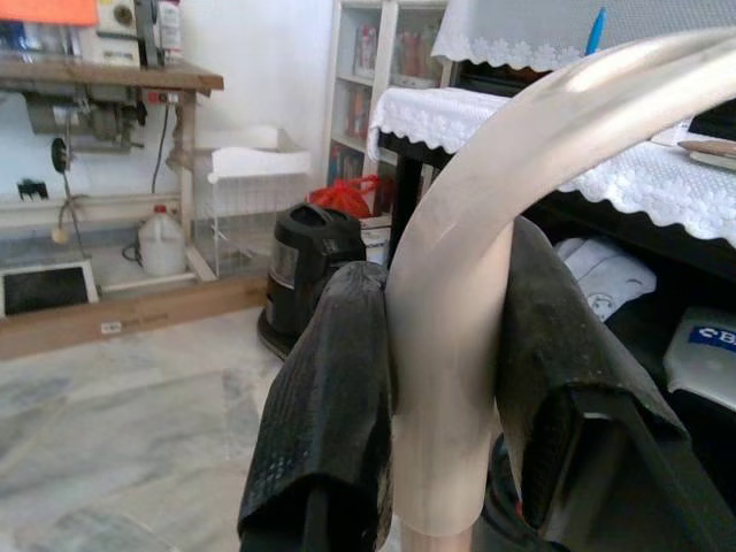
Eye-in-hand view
Q1. Which is the more faraway one, the surface at [114, 38] or the surface at [405, 316]?
A1. The surface at [114, 38]

Q2. Please report the distance between the lens and the surface at [286, 270].
A2. 123.2 centimeters

Q3. What's the distance to the surface at [25, 468] from the camera position?
A3. 93.0 centimeters

Q4. The surface at [490, 407] closer than 4 centimeters to the lens?
A4. No

Q5. Looking at this photo, is the surface at [169, 93] or the surface at [193, 452] farther from where the picture was taken?
A5. The surface at [169, 93]

Q6. Find the distance between the surface at [114, 38] and the surface at [169, 93].
A6. 19.2 centimeters

